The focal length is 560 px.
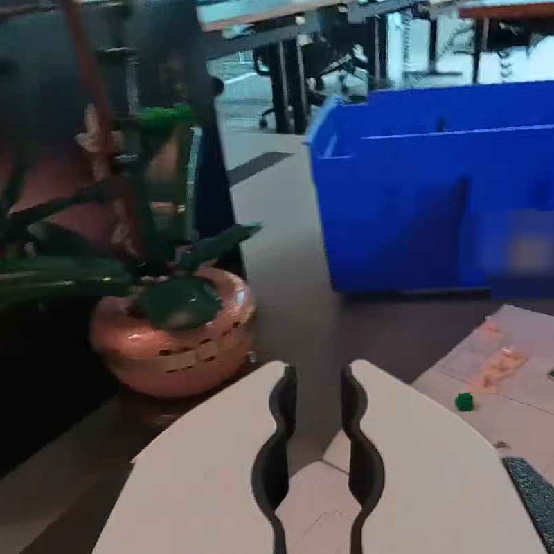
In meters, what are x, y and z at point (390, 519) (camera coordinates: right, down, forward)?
(0.017, 0.036, 0.076)

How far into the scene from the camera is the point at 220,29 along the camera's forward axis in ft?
8.46

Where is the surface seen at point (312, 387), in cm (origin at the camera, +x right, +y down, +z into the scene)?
(2.2, 6.7, 32.1)

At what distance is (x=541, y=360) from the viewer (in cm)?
31.4

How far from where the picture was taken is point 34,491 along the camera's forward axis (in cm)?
27.1

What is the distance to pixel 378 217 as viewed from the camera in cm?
37.1

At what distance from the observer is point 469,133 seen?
340 mm

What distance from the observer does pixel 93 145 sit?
1.022 feet

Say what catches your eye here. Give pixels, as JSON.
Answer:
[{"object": "blue bin", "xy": [482, 202]}]

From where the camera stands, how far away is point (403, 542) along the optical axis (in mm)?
71

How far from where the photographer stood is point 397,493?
8.1 cm
